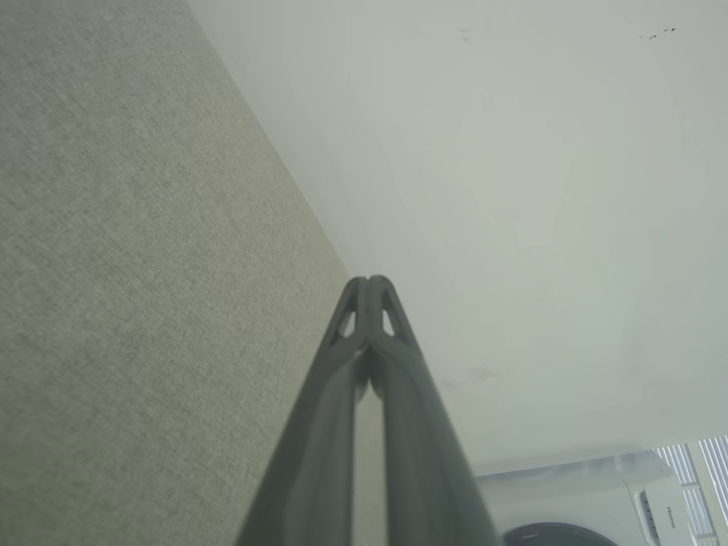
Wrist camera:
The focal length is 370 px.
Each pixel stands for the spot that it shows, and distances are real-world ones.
line length the point at (221, 163) to the point at (166, 220): 80 mm
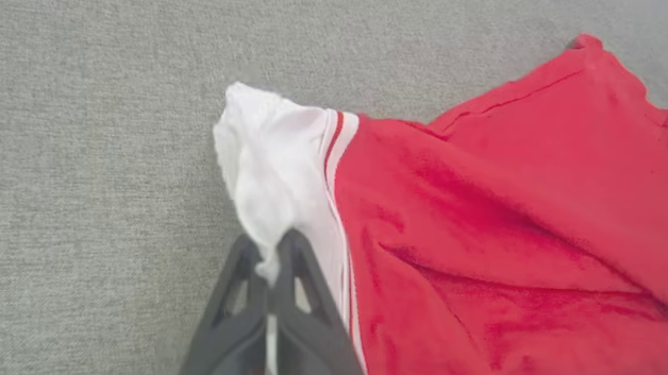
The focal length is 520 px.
line length the garment at (518, 268) to the point at (51, 101): 222 mm
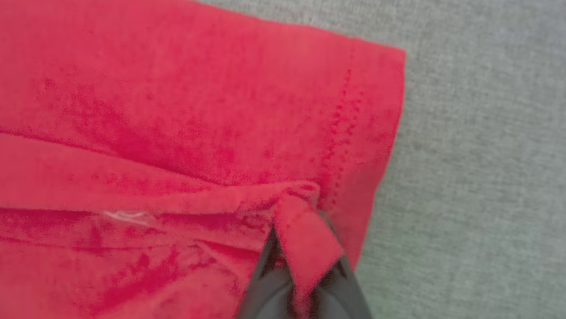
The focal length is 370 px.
line length the point at (514, 195) to the point at (397, 100): 49 mm
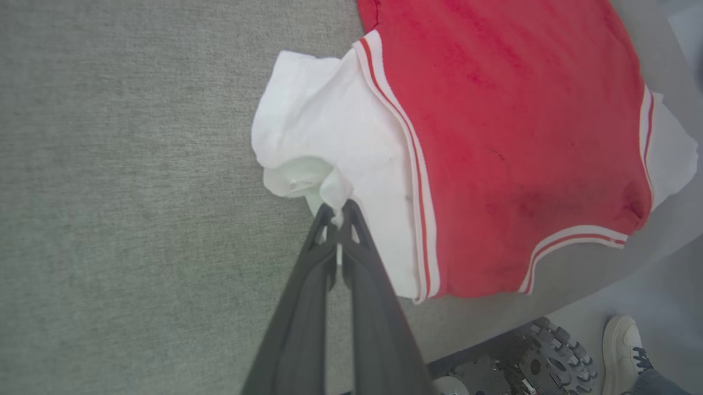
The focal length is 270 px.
line length the point at (94, 382) to the white cloth at (329, 142): 160 mm
